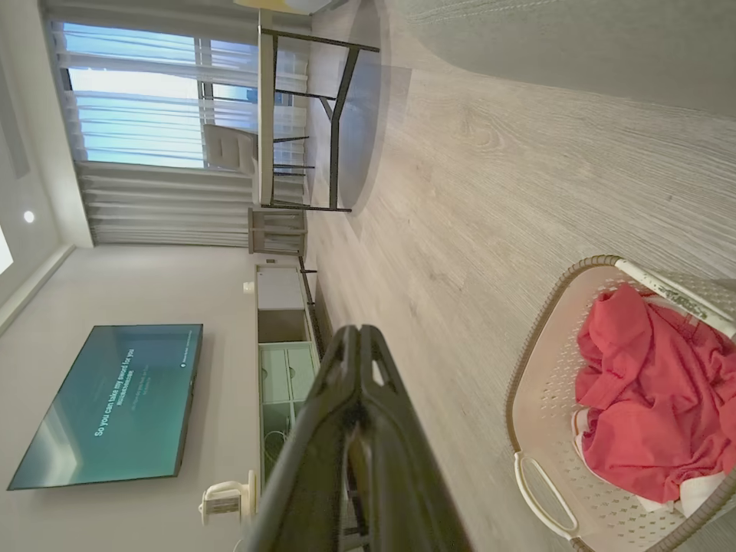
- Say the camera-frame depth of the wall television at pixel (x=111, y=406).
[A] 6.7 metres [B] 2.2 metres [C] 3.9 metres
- B
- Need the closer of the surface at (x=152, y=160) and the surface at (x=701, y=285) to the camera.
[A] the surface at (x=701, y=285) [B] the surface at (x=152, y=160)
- A
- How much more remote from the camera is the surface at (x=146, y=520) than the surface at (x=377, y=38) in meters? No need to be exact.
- 0.3 metres
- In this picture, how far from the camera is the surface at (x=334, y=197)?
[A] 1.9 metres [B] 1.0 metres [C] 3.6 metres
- A
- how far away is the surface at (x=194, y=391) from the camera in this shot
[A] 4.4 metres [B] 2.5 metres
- B
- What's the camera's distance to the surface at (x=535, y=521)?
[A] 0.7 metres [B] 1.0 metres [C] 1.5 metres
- A
